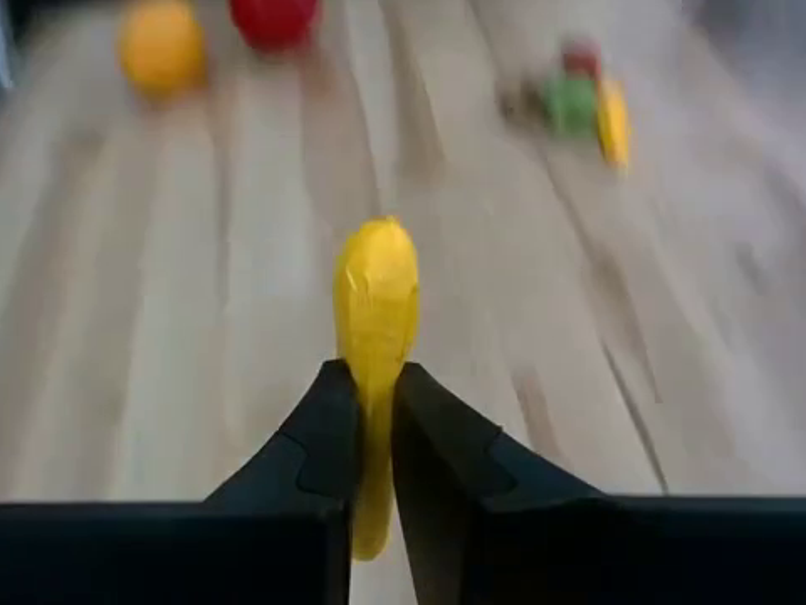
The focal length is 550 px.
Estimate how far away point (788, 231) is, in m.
0.275
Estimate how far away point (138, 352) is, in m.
0.270
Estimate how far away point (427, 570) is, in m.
0.078
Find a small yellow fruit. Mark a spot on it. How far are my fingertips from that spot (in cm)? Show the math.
Where the fingertips would meet: pixel (382, 392), depth ≈ 10.9 cm
Small yellow fruit: pixel (162, 44), depth ≈ 36.6 cm
Forward = object depth - fingertip depth = 36.6 - 10.9 = 25.7 cm
Right of the fingertips ≈ -12.3 cm
Down from the fingertips ≈ -18.9 cm
Total distance = √(forward² + right² + down²) = √(25.7² + (-12.3)² + (-18.9)²) = 34.2 cm
